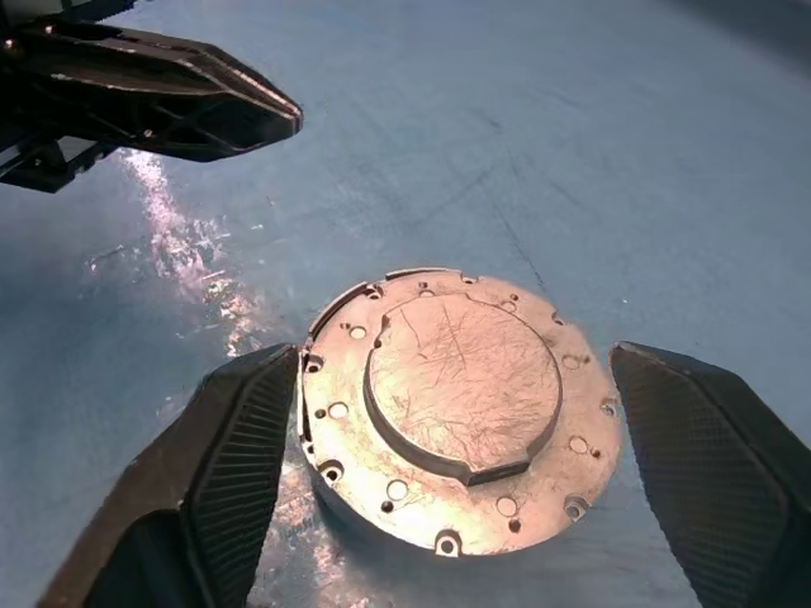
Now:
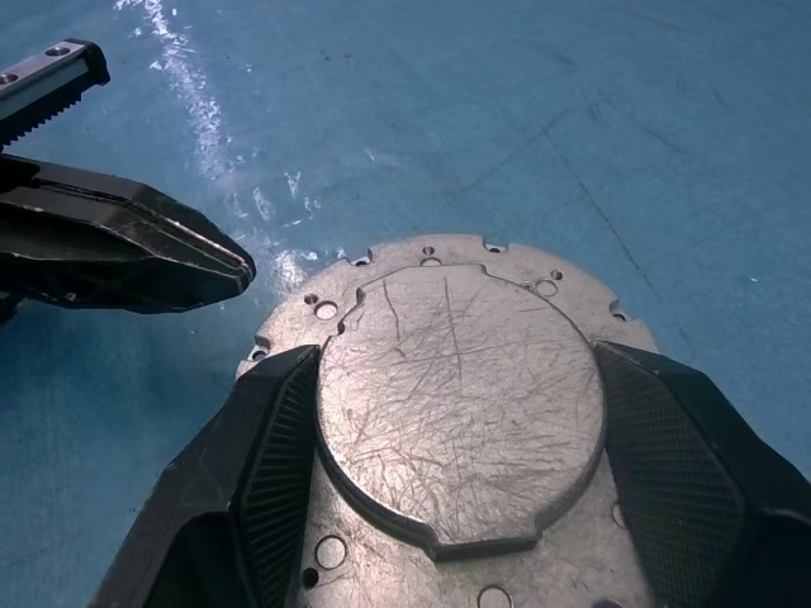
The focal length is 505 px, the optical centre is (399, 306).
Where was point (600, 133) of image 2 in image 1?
[519, 185]
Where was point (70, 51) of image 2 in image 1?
moved
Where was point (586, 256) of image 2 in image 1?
[509, 279]
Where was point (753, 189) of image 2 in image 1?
[627, 235]
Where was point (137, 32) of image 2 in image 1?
hidden
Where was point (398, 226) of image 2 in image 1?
[367, 249]
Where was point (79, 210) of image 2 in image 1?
moved
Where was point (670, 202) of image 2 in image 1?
[570, 241]
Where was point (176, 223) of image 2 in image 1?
moved
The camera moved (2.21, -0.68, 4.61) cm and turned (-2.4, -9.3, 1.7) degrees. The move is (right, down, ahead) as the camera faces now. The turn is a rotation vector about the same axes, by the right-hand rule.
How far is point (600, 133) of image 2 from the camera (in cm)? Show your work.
Same point in image 1: (519, 185)
Lens distortion: small
Corrected for the turn = (519, 185) rotated by (2.4, 9.3, -1.7) degrees = (608, 150)
Disparity in y = 150 − 133 = 17 px
Pixels from centre = 150 − 306 = -156 px
Depth = (focal length × move down − pixels from centre × move ahead) / disparity = (505 × (-0.68) − (-156) × 4.61) / 17 = (-343.4 − (-719.16)) / 17 = 375.76 / 17 = 22.1 cm
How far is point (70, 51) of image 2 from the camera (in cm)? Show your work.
Same point in image 1: it moved, so can't triangulate
Depth ≈ 14.9 cm
